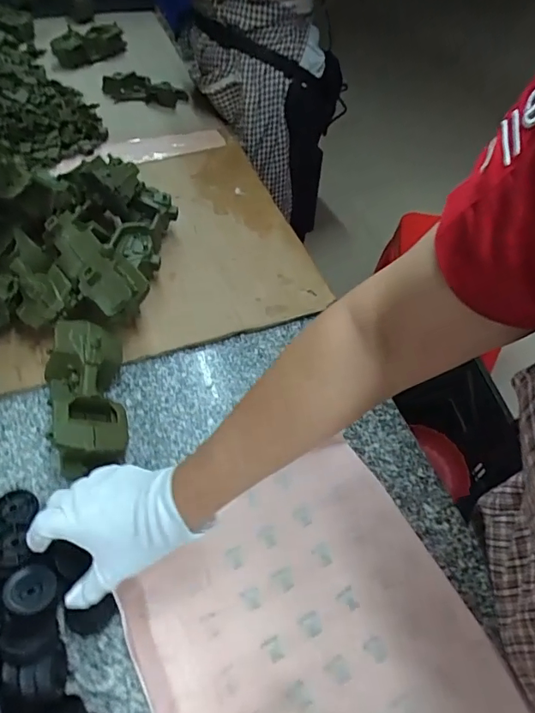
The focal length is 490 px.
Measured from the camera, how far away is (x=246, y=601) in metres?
0.47

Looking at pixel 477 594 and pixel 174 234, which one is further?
pixel 174 234

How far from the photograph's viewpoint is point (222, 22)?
95.8 centimetres

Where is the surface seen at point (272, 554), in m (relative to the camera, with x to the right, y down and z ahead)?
(0.005, 0.200, 0.500)

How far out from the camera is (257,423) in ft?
1.21

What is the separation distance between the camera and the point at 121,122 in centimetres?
106.1

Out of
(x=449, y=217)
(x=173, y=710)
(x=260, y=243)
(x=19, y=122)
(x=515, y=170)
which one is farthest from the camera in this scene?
(x=19, y=122)

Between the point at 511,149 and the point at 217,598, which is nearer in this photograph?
the point at 511,149

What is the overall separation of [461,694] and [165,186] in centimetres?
84.0

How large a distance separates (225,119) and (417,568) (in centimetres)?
94.2

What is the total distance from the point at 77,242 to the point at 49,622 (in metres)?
0.43

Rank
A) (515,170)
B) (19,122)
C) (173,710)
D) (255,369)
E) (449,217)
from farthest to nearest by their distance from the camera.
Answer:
(19,122)
(255,369)
(173,710)
(449,217)
(515,170)

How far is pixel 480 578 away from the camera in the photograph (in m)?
0.49

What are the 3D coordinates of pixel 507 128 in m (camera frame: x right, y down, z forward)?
(0.111, -0.106, 0.228)

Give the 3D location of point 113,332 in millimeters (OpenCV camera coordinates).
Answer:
(-194, -31, 622)

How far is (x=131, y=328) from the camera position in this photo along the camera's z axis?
67.3 cm

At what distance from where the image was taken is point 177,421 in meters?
0.60

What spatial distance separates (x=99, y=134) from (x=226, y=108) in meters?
0.27

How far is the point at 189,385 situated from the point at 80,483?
0.663ft

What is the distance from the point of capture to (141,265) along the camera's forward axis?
68.7cm

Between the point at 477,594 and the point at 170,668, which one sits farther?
the point at 477,594

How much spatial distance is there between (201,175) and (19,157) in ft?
1.12

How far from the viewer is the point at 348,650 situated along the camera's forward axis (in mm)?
448
